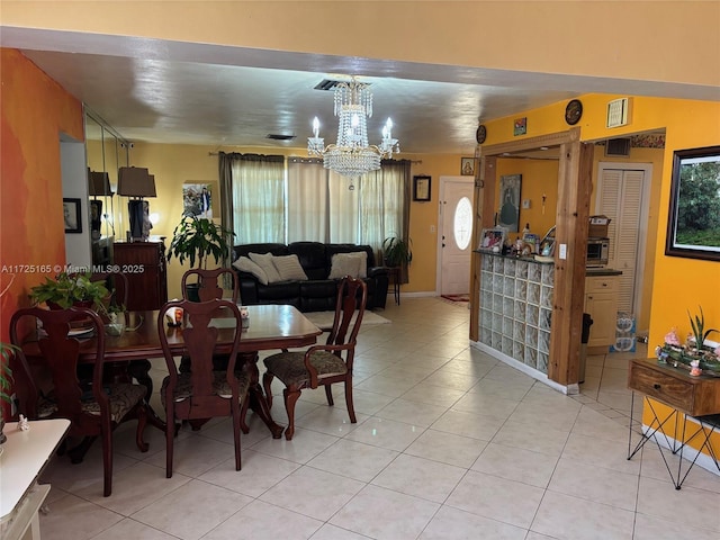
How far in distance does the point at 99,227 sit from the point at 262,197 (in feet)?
9.86

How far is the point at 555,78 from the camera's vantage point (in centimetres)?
205

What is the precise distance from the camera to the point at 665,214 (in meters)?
3.10

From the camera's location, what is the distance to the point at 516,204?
21.2 feet

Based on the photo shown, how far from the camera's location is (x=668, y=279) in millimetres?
3082

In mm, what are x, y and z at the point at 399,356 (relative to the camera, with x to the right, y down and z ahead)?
(407, 877, 5051)

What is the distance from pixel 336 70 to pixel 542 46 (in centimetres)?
82

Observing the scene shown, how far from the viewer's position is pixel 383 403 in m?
3.79

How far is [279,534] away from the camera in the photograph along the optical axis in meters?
2.24

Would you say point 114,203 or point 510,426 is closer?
point 510,426

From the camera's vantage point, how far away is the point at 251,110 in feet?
14.9

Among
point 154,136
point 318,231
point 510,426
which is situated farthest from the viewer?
point 318,231

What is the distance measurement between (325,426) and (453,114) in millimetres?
3009

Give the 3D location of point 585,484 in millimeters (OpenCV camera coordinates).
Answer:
(1226, 1164, 2693)

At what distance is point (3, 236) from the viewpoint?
97.4 inches

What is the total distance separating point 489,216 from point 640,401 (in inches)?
86.5

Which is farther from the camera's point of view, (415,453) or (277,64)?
(415,453)

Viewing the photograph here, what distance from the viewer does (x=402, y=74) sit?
2.03 metres

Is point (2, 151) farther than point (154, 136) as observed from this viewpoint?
No

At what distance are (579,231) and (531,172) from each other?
255 centimetres

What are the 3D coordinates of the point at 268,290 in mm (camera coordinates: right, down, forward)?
(-1220, 277, 6594)

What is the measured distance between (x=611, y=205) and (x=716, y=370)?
3.10m

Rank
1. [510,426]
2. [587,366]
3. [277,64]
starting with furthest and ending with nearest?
[587,366] → [510,426] → [277,64]
